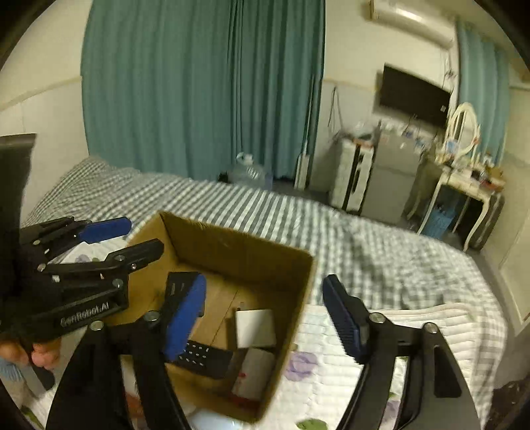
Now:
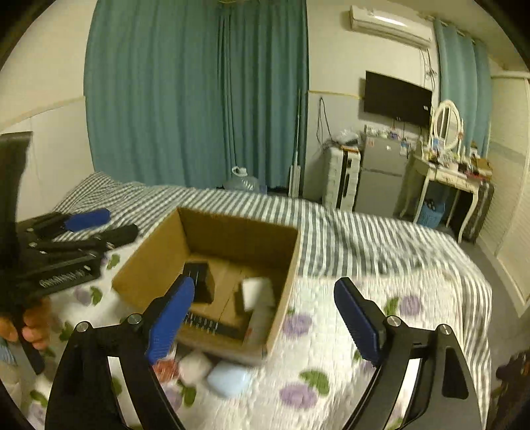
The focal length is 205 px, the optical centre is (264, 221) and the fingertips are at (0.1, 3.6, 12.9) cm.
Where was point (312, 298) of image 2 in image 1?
[320, 331]
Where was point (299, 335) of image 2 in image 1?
[301, 376]
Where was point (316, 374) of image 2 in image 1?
[316, 423]
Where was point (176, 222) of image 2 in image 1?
[160, 227]
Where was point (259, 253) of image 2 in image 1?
[260, 273]
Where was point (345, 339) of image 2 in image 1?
[353, 382]
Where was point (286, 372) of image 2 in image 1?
[282, 419]
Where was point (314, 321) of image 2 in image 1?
[320, 361]
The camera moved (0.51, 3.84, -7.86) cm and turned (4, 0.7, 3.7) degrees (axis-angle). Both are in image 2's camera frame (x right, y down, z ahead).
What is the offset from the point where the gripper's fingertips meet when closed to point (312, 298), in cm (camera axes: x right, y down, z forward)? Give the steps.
Same point in image 1: (320, 331)
Lens distortion: too large to triangulate
Depth ≈ 31.3 cm
Right of the camera ≈ 7.9 cm
Down from the camera ≈ 12.5 cm
Offset = (right, down, depth) - fingertips = (7.9, 12.5, 31.3) - (0.1, 3.6, 12.9) = (7.8, 8.9, 18.4) cm
Is that point where the fingertips would close? no
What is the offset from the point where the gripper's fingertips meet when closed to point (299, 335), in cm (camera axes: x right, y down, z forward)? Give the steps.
Same point in image 1: (301, 376)
Lens distortion: too large to triangulate
Depth ≈ 26.3 cm
Right of the camera ≈ 5.2 cm
Down from the camera ≈ 16.6 cm
Offset = (right, down, depth) - fingertips = (5.2, 16.6, 26.3) - (0.1, 3.6, 12.9) = (5.1, 13.0, 13.4) cm
Is that point where the fingertips would close? no
